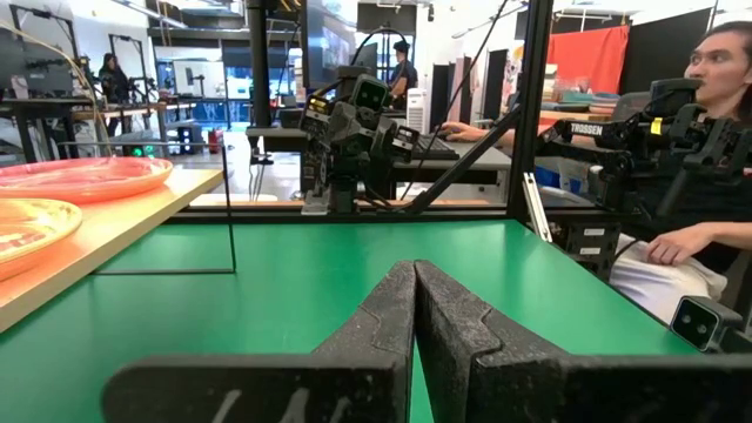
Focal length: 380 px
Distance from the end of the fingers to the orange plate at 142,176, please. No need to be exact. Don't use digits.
fourteen inches
